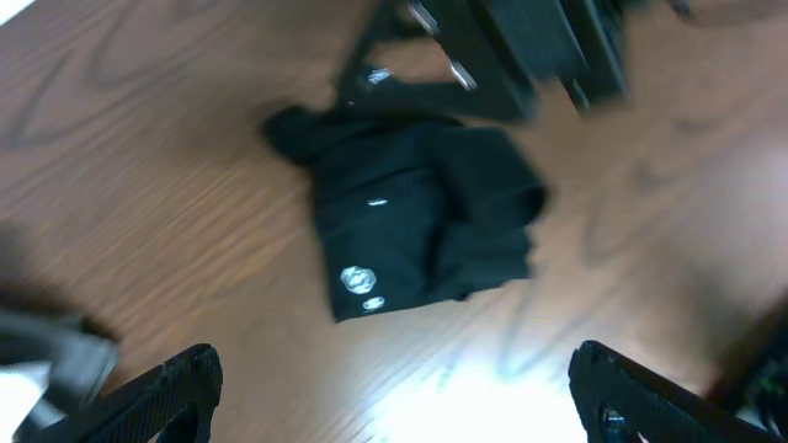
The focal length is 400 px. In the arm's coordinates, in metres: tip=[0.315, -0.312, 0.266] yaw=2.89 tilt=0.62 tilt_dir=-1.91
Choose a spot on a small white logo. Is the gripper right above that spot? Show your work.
Small white logo: at (357, 277)
Where the gripper would land: (376, 310)
Offset right in the image: about -0.016 m
Offset up in the image: about 0.026 m
Image right, in the arm's axes = (cos(yaw), sin(yaw)) = (cos(2.89), sin(2.89)) = (-0.969, 0.249)
Image up, in the arm's axes = (-sin(yaw), cos(yaw)) = (-0.249, -0.969)
Move = offset right * image right + offset up * image up = -0.016 * (-0.969, 0.249) + 0.026 * (-0.249, -0.969) = (0.009, -0.029) m
Target = tip + move = (0.315, -0.312) + (0.009, -0.029) = (0.324, -0.341) m
Length of the move = sqrt(0.009^2 + (-0.029)^2) = 0.030 m
Lined up (within 0.02 m)? 0.030 >= 0.02, so no
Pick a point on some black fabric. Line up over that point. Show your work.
Black fabric: at (431, 195)
Where the gripper would land: (376, 310)
Offset right in the image: about 0.039 m
Offset up in the image: about 0.090 m
Image right, in the arm's axes = (cos(yaw), sin(yaw)) = (cos(2.89), sin(2.89)) = (-0.969, 0.249)
Image up, in the arm's axes = (-sin(yaw), cos(yaw)) = (-0.249, -0.969)
Move = offset right * image right + offset up * image up = 0.039 * (-0.969, 0.249) + 0.090 * (-0.249, -0.969) = (-0.060, -0.077) m
Target = tip + move = (0.315, -0.312) + (-0.060, -0.077) = (0.255, -0.389) m
Length of the move = sqrt((-0.060)^2 + (-0.077)^2) = 0.098 m
Lined up before moving (within 0.02 m)? 0.098 >= 0.02, so no
